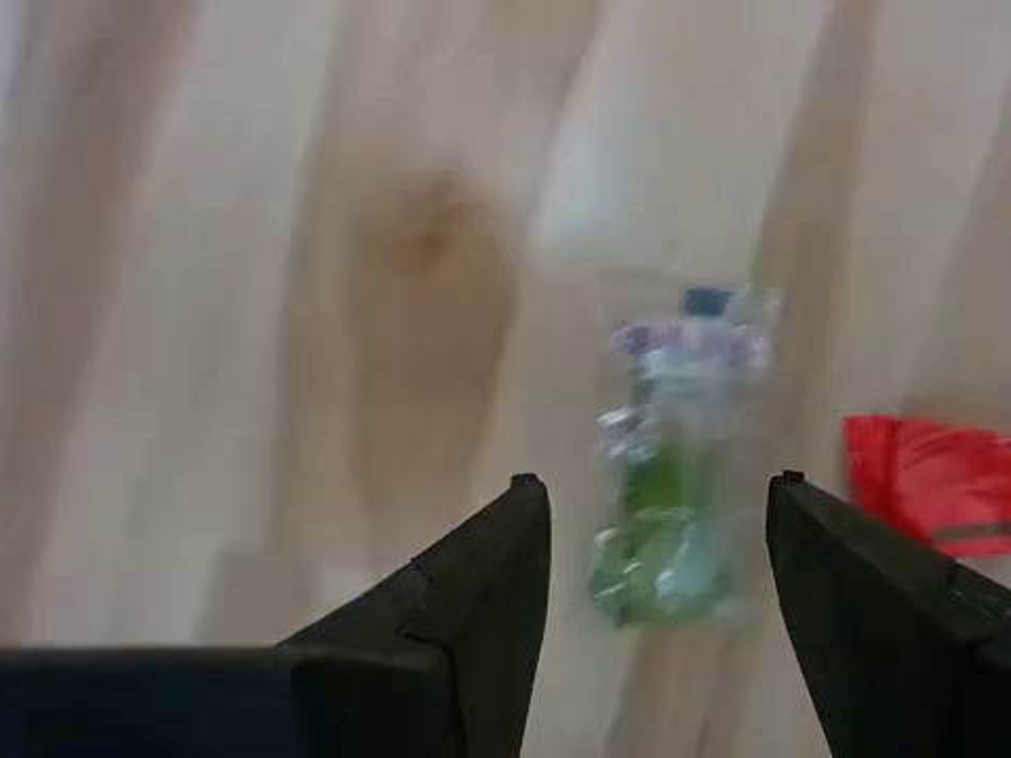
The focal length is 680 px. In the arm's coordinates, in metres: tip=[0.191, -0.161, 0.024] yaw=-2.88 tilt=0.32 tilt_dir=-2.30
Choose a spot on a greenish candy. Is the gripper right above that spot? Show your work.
Greenish candy: at (662, 516)
Where the gripper would land: (603, 449)
Offset right in the image ≈ 0.013 m
Offset up in the image ≈ -0.016 m
Image right, in the arm's axes = (cos(yaw), sin(yaw)) = (cos(-2.88), sin(-2.88)) = (-0.966, -0.259)
Image up, in the arm's axes = (-sin(yaw), cos(yaw)) = (0.259, -0.966)
Move = offset right × image right + offset up × image up = 0.013 × (-0.966, -0.259) + (-0.016) × (0.259, -0.966) = (-0.017, 0.012) m
Goal = tip + move = (0.191, -0.161) + (-0.017, 0.012) = (0.174, -0.149) m
Length of the move = √((-0.017)² + 0.012²) = 0.021 m
Lined up (within 0.02 m)? 0.021 ≥ 0.02, so no
